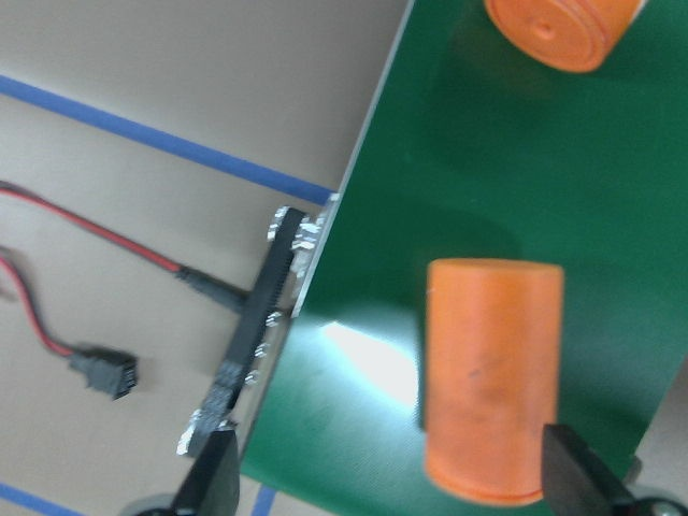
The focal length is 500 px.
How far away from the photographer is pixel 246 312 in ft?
0.750

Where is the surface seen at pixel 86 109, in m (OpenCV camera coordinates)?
(-0.147, -0.085, 0.280)

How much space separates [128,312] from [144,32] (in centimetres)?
15.7

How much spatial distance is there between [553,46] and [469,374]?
12.2cm

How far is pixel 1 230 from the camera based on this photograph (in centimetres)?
29.1

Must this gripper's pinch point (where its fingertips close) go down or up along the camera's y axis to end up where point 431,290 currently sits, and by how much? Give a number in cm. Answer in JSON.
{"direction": "up", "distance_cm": 4.5}

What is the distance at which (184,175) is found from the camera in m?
0.279

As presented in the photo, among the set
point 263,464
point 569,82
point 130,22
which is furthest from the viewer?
point 130,22

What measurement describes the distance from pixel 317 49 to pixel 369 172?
10.5 centimetres

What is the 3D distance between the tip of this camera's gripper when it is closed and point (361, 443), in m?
0.057

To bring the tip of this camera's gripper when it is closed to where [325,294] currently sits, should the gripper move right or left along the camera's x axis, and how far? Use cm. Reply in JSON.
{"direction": "left", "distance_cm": 2.2}

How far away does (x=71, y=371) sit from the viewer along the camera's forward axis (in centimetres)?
29.7

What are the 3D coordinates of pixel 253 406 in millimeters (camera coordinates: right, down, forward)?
(-41, 63, 215)

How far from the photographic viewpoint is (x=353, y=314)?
0.207 metres

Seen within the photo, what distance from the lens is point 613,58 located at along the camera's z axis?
7.37 inches

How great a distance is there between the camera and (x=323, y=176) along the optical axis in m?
0.274

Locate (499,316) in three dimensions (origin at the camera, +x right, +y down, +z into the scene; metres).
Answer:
(0.054, 0.020, 0.175)

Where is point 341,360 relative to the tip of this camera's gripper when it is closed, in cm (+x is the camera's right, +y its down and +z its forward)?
(-1.5, -1.5, 4.9)

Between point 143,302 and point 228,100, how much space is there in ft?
0.410

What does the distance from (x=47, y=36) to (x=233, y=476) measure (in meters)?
0.268

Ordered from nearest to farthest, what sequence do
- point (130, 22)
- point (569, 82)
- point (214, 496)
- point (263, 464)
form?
point (214, 496), point (569, 82), point (263, 464), point (130, 22)

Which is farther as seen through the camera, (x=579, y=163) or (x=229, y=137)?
(x=229, y=137)

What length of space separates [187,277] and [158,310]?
0.028 metres

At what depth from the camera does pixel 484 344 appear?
0.177 meters

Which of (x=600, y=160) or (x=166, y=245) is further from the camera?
(x=166, y=245)

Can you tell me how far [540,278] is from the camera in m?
0.177

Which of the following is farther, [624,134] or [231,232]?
[231,232]
